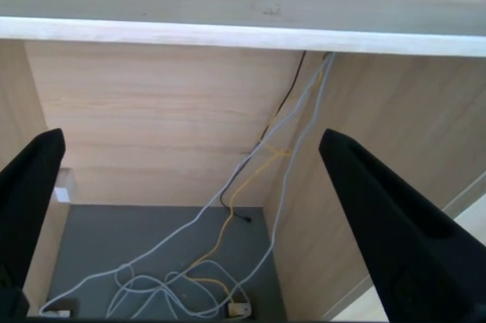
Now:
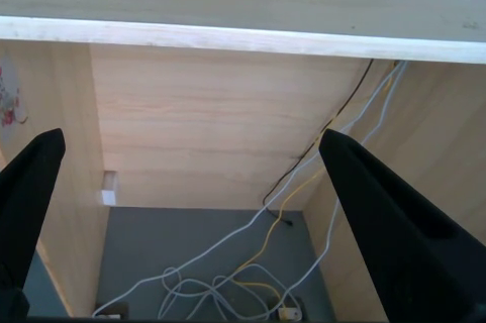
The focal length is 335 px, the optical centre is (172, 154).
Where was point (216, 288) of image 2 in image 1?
[168, 284]
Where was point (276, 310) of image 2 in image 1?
[225, 305]
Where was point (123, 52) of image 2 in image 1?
[58, 50]
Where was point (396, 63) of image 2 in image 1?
[325, 55]
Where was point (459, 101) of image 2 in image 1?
[373, 93]
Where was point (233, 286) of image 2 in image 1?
[185, 282]
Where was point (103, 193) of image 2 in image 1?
[56, 190]
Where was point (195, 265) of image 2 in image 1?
[149, 262]
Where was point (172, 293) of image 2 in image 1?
[123, 289]
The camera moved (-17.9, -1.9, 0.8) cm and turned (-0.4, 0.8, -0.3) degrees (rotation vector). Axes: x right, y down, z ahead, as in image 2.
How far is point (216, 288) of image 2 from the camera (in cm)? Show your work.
In image 1: (168, 284)
Lens distortion: small
With the camera's turn undone = (168, 284) rotated by (0.4, -0.8, 0.3) degrees = (163, 281)
Shift in x = 163 − 216 = -53 px
Pixels from centre = 163 − 172 = -9 px
Depth = (focal length × move right − pixels from centre × move ahead) / shift = (335 × (-17.9) − (-9) × 0.8) / (-53) = (-5996.5 − (-7.2)) / (-53) = -5989.3 / (-53) = 113.0 cm
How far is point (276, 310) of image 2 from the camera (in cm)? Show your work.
In image 1: (225, 305)
Lens distortion: small
With the camera's turn undone = (225, 305) rotated by (0.4, -0.8, 0.3) degrees = (219, 302)
Shift in x = 219 − 276 = -57 px
Pixels from centre = 219 − 172 = 47 px
Depth = (focal length × move right − pixels from centre × move ahead) / shift = (335 × (-17.9) − 47 × 0.8) / (-57) = (-5996.5 − 37.6) / (-57) = -6034.1 / (-57) = 105.9 cm
